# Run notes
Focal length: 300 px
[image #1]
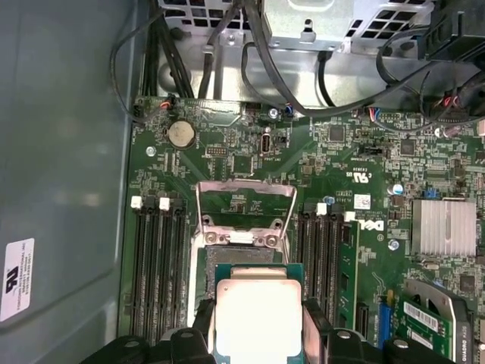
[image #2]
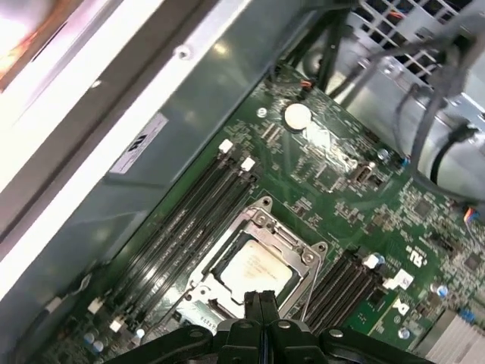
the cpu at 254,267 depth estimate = 0.223 meters
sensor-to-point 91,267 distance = 0.202 meters
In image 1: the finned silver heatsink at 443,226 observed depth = 0.227 meters
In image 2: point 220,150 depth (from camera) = 0.219 meters
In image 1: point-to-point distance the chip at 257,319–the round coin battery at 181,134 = 0.145 meters
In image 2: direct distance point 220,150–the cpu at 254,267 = 0.089 meters
